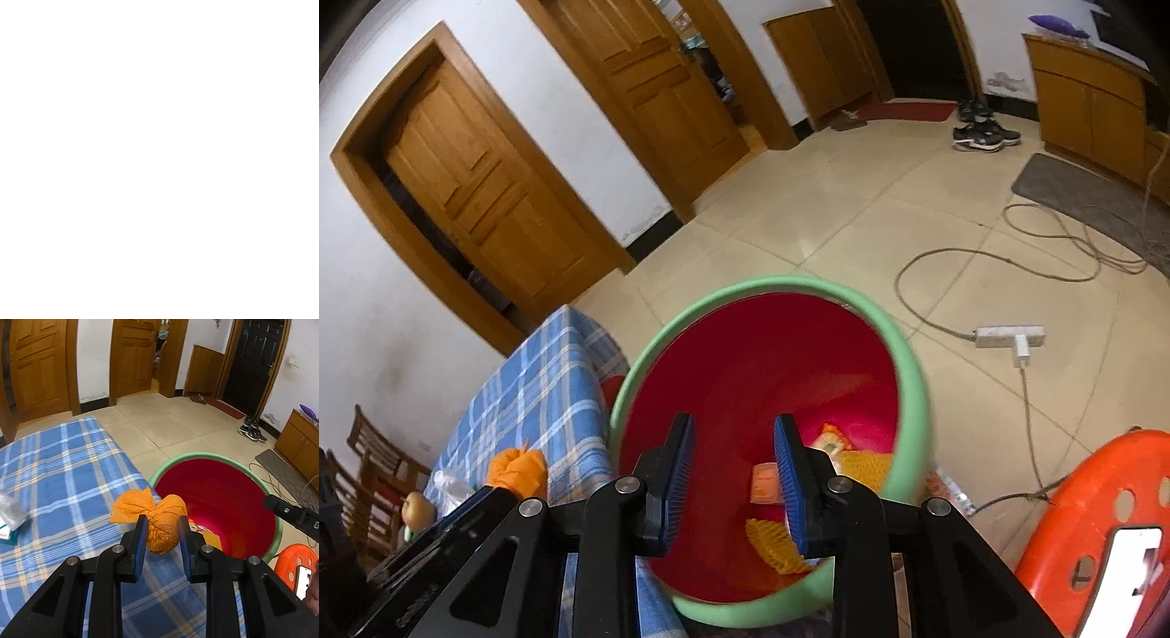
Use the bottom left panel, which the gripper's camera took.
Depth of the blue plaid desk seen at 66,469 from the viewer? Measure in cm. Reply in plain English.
Measured from the camera, the blue plaid desk seen at 66,469 is 21.7 cm away.
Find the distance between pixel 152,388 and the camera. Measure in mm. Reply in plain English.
Relative to the camera, pixel 152,388 sits at a depth of 2300 mm.
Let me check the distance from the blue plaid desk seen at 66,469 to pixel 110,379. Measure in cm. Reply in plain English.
The segment joining the blue plaid desk seen at 66,469 and pixel 110,379 has a length of 166.5 cm.
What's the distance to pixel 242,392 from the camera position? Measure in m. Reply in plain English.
The range from the camera to pixel 242,392 is 2.036 m.
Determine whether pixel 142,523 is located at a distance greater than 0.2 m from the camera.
Nope.
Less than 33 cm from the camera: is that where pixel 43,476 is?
Yep.
